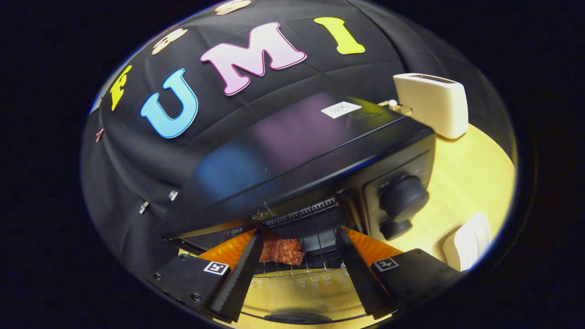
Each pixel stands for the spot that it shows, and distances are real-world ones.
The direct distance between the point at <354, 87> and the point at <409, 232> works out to 61.1 centimetres.
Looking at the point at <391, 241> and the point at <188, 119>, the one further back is the point at <188, 119>.
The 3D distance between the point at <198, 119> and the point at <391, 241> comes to 73.9 centimetres.
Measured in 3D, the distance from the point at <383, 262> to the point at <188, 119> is 73.3 centimetres.
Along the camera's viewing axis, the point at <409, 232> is 16.0 centimetres out.
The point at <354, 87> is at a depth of 50.0 centimetres.
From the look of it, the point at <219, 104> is 47.9 centimetres from the camera.
